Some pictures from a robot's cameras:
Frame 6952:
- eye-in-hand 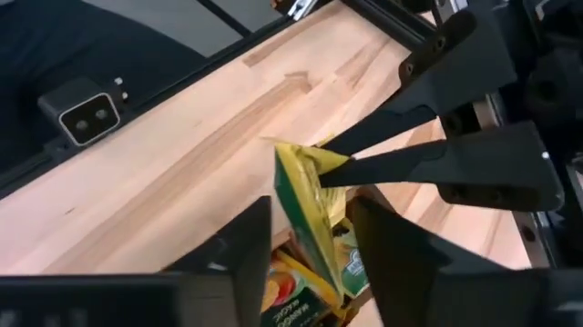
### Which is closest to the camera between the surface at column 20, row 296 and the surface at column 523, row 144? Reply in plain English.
The nearer one is the surface at column 20, row 296.

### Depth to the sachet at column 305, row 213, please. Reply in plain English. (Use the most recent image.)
I'd estimate 3.6 in.

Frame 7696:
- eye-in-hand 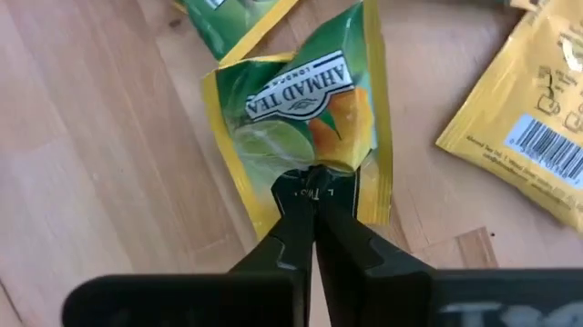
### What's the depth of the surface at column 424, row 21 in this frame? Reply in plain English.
Roughly 3.7 in from the viewpoint.

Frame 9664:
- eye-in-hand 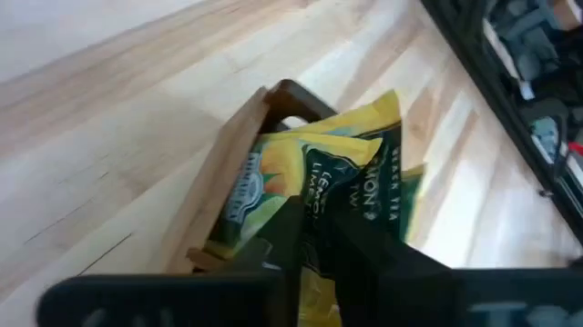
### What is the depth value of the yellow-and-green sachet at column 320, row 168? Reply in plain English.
The camera is 4.2 in from the yellow-and-green sachet at column 320, row 168.

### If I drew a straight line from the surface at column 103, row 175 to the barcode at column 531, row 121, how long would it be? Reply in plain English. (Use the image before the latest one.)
Roughly 5.8 in in a straight line.

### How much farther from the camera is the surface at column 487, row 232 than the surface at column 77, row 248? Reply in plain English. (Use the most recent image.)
About 7.2 in further away.

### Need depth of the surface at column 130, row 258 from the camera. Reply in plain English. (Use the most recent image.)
Maybe 5.3 in.

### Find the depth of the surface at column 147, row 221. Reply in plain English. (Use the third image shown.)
Maybe 5.7 in.

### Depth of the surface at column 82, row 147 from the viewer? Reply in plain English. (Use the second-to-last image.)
Somewhere near 4.1 in.

